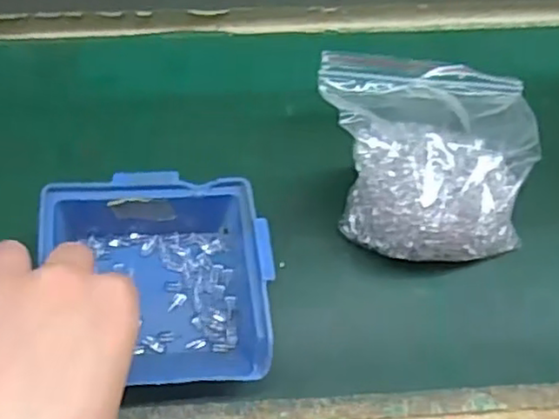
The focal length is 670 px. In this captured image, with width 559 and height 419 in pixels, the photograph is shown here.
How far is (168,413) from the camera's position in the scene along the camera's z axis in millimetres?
305

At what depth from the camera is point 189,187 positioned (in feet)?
1.039

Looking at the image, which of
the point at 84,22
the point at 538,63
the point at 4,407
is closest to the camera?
the point at 4,407

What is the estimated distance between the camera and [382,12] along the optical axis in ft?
1.465

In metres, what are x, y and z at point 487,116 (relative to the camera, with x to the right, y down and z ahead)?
(0.103, -0.046, 0.371)

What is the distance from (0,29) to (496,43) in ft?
1.010

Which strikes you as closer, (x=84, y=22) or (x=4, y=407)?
(x=4, y=407)

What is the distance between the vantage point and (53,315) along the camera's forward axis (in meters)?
0.214

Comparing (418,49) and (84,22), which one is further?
(418,49)

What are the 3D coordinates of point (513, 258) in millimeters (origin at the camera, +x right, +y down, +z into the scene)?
(125, 28, 394)

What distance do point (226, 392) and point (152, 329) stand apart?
4.7 centimetres

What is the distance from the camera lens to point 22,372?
195mm

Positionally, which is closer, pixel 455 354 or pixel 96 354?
pixel 96 354

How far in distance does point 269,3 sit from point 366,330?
0.201 m

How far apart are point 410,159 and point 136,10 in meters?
0.187

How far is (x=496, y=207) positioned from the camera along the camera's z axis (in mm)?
340

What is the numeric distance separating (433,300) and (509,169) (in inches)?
3.10

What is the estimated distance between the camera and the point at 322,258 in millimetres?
371

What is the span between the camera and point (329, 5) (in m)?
0.426

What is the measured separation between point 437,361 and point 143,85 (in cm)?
22.4

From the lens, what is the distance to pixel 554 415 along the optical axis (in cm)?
34.2

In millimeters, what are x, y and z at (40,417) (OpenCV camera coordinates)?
(-72, 63, 190)

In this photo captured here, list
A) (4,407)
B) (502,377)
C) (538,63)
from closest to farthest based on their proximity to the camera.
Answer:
(4,407) → (502,377) → (538,63)
